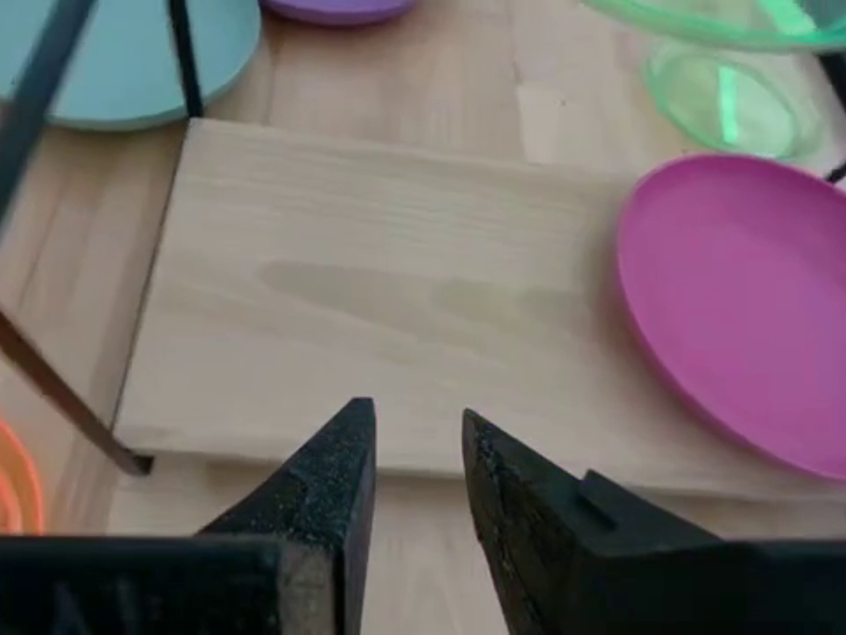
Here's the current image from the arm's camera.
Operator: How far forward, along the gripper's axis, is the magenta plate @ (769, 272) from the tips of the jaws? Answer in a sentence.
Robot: The fingertips would draw even with the magenta plate @ (769, 272) after a forward move of 212mm.
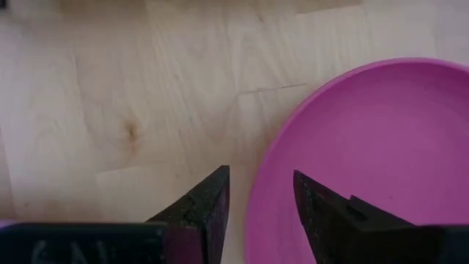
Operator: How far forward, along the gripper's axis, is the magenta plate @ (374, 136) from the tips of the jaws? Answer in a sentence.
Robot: The fingertips would draw even with the magenta plate @ (374, 136) after a forward move of 48mm.
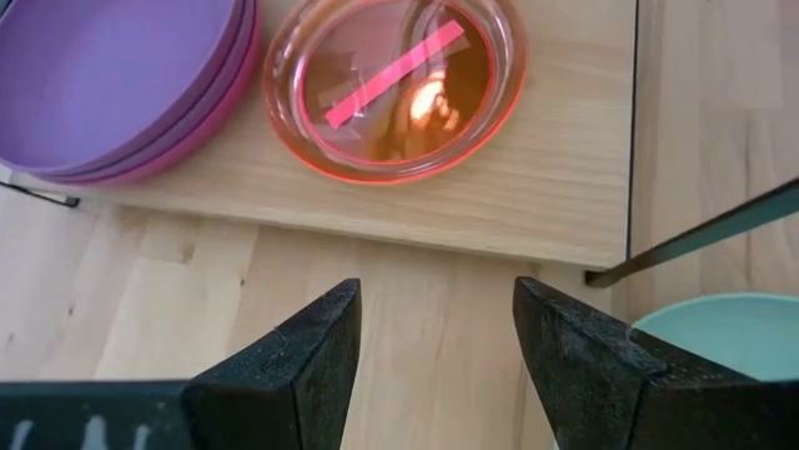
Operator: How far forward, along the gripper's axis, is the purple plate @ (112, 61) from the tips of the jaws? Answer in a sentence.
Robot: The fingertips would draw even with the purple plate @ (112, 61) after a forward move of 210mm.
